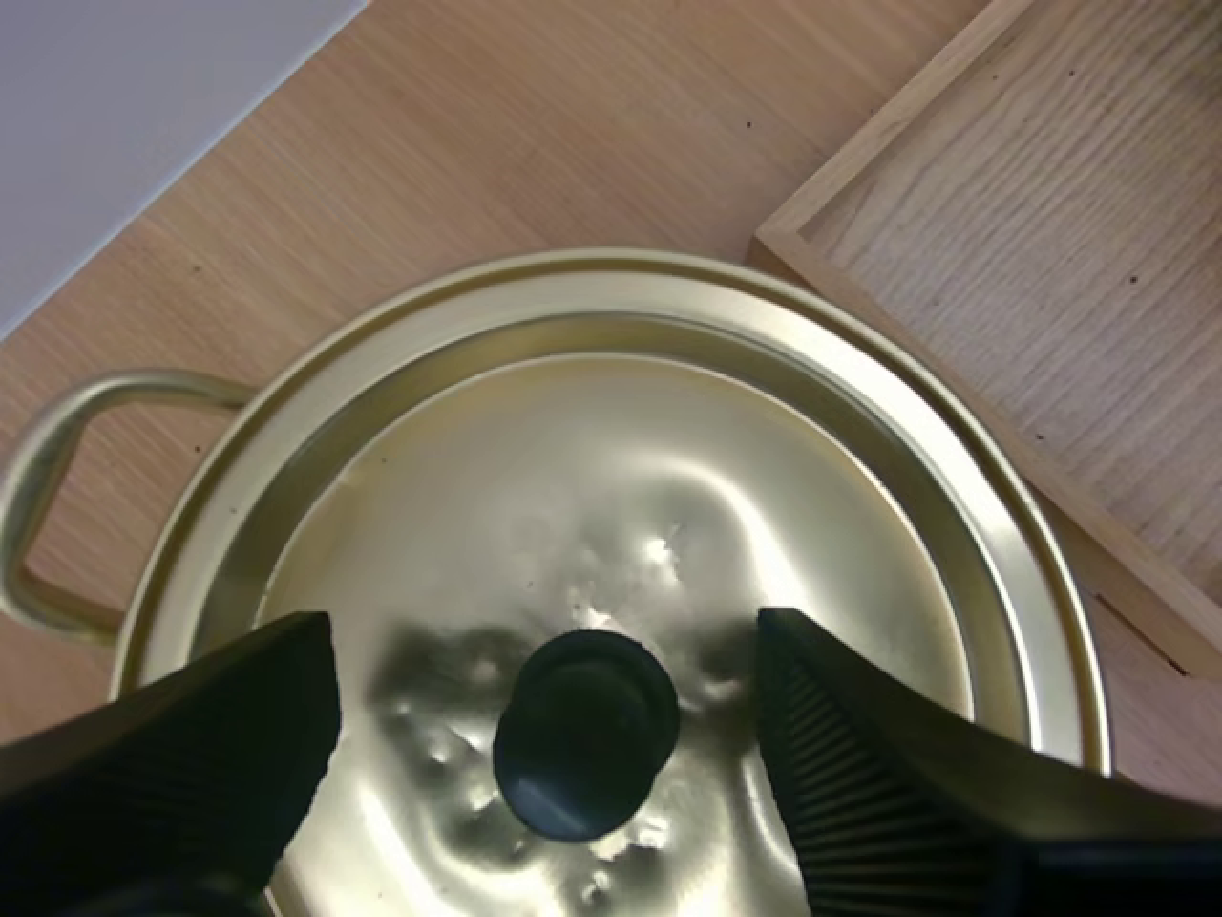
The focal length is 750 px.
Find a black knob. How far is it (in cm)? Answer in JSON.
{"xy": [587, 734], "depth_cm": 10.1}
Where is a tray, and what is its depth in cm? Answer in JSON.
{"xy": [1070, 249], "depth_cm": 20.1}
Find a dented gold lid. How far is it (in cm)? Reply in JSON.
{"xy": [571, 480], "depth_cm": 13.6}
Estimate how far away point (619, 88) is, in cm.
22.5
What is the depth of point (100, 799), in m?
0.067
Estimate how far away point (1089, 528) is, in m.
0.175
